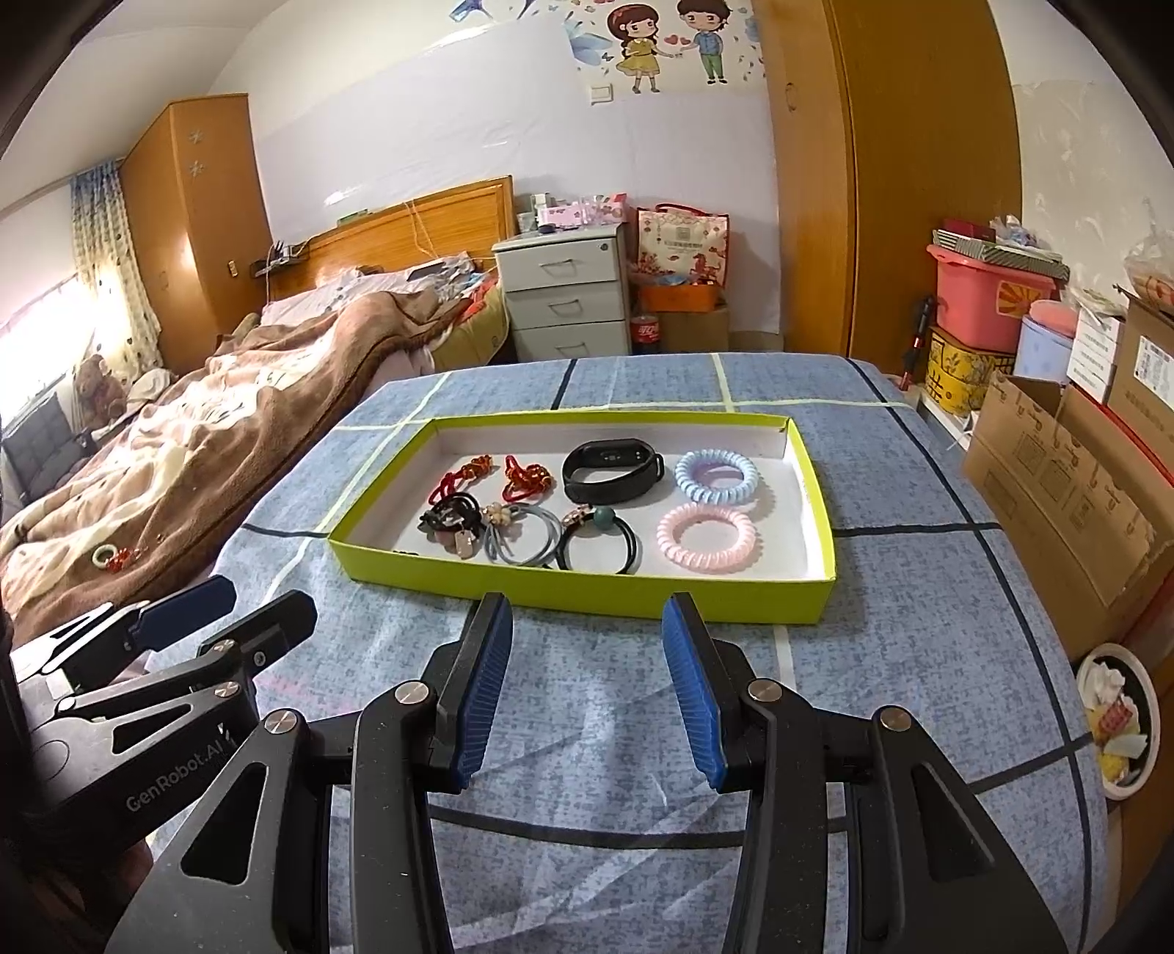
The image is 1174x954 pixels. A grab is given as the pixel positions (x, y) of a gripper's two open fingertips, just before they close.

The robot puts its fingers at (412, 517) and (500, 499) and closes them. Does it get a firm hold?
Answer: Yes

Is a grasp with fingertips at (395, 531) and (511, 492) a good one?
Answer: No

